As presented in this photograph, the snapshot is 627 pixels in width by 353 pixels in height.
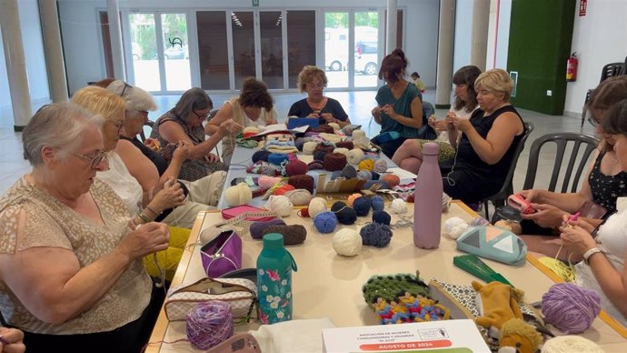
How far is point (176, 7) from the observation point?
45.4ft

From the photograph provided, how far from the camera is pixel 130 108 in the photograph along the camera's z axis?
97.3 inches

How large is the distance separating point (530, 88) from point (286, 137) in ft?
25.9

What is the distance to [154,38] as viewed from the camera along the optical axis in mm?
14180

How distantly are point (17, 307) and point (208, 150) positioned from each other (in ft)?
6.53

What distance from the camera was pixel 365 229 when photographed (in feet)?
5.36

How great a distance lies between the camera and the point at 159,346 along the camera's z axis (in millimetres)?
1087

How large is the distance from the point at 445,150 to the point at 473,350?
2.90 meters

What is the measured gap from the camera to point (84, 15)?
13.9 meters

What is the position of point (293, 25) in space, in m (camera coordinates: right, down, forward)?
(-0.60, -4.62, 14.68)

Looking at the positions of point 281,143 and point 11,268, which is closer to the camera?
point 11,268

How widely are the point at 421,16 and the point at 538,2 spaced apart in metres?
5.66

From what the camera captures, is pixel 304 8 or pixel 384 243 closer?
pixel 384 243

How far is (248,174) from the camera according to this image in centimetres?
267

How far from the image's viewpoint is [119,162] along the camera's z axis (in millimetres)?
2203

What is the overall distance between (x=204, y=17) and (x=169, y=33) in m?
1.14

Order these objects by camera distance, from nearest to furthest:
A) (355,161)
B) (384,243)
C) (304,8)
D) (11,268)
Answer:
(11,268)
(384,243)
(355,161)
(304,8)

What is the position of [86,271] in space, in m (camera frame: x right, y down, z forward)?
(-0.62, 0.26, 1.32)

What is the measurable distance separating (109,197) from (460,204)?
1412 millimetres

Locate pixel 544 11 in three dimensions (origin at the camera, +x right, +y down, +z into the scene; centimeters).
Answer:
(434, -310, 897)

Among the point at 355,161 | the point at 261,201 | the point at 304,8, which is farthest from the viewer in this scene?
the point at 304,8

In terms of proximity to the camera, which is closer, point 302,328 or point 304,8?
point 302,328

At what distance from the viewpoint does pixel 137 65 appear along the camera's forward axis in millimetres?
14492
